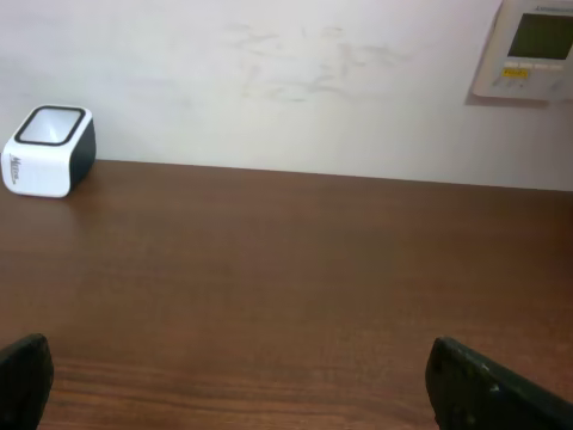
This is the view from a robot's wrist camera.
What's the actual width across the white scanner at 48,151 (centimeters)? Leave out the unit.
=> 12.0
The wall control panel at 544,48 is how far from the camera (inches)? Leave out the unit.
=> 21.0
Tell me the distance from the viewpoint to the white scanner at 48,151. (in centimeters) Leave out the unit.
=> 48.6
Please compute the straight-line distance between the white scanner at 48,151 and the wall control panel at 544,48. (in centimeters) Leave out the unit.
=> 68.5
